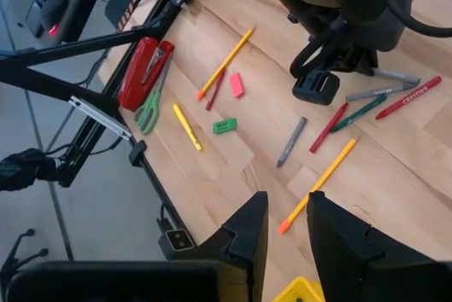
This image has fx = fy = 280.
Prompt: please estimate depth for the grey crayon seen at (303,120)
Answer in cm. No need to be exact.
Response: It's 42 cm away.

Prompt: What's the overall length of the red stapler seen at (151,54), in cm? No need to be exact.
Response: Approximately 17 cm.

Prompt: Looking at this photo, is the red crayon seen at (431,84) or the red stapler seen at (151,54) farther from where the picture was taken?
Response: The red stapler is the farther one.

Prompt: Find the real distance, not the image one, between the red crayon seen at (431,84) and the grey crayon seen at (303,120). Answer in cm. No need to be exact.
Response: Around 17 cm.

